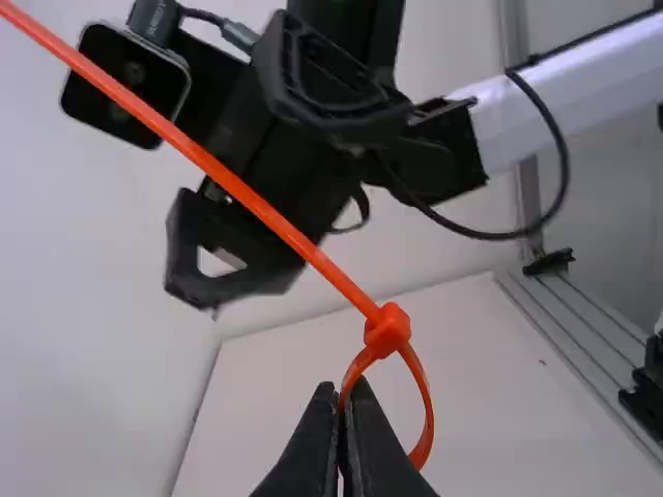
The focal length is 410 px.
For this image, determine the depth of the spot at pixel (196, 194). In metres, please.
0.181

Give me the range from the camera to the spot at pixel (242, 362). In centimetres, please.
91.5

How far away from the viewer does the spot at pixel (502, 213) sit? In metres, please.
0.917

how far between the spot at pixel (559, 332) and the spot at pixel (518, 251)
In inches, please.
11.8

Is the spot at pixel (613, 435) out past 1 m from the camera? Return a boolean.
false

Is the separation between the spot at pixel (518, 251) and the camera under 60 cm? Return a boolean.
false

